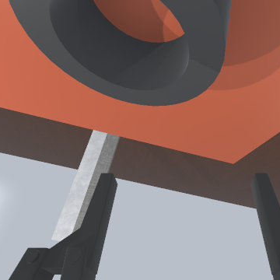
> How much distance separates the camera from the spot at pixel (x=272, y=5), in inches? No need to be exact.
About 5 in from the camera.
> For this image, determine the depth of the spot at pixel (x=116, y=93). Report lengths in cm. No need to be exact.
The depth is 18 cm.
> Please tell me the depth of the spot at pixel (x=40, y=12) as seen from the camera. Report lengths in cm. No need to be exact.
Roughly 13 cm from the viewpoint.
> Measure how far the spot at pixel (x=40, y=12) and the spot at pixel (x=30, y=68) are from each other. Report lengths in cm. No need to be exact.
I'd say 15 cm.
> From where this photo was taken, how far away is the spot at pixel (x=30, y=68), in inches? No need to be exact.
The spot at pixel (x=30, y=68) sits about 10 in away.
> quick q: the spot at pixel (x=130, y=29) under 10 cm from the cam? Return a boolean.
False
